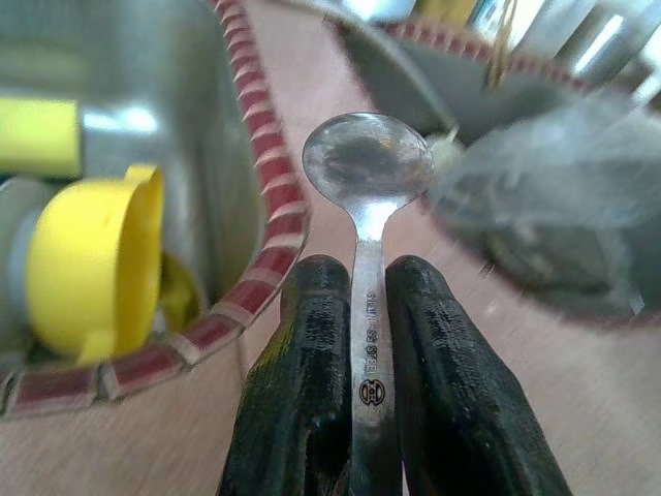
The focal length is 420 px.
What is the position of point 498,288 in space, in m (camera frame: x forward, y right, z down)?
(0.195, 0.077, 0.020)

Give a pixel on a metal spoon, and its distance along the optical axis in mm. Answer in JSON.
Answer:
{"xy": [369, 171], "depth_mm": 129}

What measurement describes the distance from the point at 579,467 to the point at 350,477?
0.404 feet

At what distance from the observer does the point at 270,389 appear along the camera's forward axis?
0.199ft

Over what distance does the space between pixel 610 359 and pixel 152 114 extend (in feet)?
1.26

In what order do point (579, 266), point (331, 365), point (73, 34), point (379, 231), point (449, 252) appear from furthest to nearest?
1. point (579, 266)
2. point (73, 34)
3. point (449, 252)
4. point (379, 231)
5. point (331, 365)

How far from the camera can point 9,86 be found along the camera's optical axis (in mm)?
340

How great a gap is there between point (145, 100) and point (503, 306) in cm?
34.3

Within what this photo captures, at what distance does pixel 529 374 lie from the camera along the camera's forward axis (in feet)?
0.55

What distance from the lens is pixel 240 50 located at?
27.6 cm

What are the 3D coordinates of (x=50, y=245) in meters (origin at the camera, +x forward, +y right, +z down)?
(0.202, -0.138, -0.001)

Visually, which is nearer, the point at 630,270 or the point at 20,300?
the point at 20,300

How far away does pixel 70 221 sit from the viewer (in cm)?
20.8

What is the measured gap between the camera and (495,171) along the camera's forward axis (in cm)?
46.1

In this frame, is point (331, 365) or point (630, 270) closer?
point (331, 365)

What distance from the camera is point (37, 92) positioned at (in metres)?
0.35

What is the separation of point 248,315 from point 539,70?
49.6 cm

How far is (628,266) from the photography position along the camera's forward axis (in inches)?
18.93
